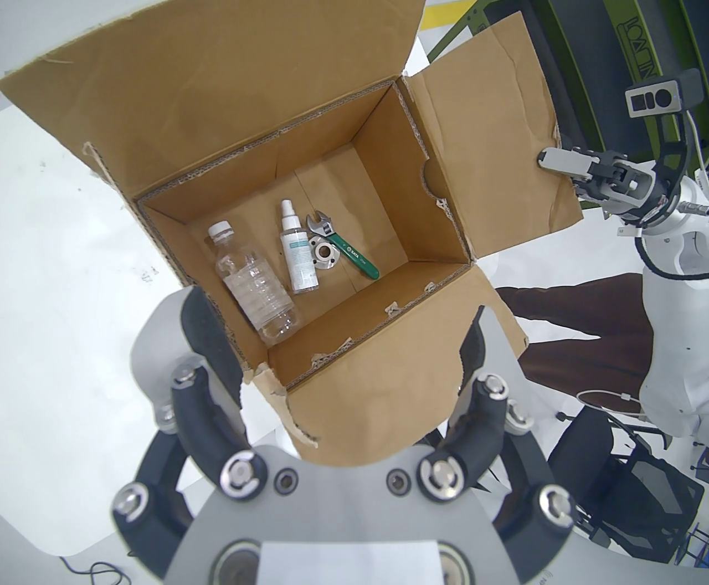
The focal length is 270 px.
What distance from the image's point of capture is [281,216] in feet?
1.327

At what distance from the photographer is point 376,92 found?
281 millimetres

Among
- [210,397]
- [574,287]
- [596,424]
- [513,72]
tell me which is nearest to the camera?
[210,397]

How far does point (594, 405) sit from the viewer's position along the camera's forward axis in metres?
0.673

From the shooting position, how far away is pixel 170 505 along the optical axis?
0.067 metres

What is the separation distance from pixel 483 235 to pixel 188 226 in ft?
1.280

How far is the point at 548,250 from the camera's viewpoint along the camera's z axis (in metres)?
1.543

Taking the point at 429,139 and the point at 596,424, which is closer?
the point at 429,139

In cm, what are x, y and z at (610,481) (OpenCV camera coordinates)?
(132.4, 92.7, 117.2)

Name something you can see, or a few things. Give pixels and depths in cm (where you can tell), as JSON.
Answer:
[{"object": "metal flange", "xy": [322, 250], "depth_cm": 41.7}, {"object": "spray bottle", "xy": [296, 252], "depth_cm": 37.9}, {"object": "clear bottle", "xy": [255, 296]}, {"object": "wrench", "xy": [348, 252], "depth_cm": 42.0}]

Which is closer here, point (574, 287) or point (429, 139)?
point (429, 139)

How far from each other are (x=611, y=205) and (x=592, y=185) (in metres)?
0.044

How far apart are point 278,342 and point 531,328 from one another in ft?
5.198

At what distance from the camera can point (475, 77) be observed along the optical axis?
258 mm

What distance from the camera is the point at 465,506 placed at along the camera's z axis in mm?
55

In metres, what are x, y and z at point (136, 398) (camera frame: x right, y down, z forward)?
(-0.309, 0.153, 0.377)

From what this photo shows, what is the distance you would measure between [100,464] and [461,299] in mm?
566

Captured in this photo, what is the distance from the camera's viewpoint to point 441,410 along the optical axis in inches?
11.43
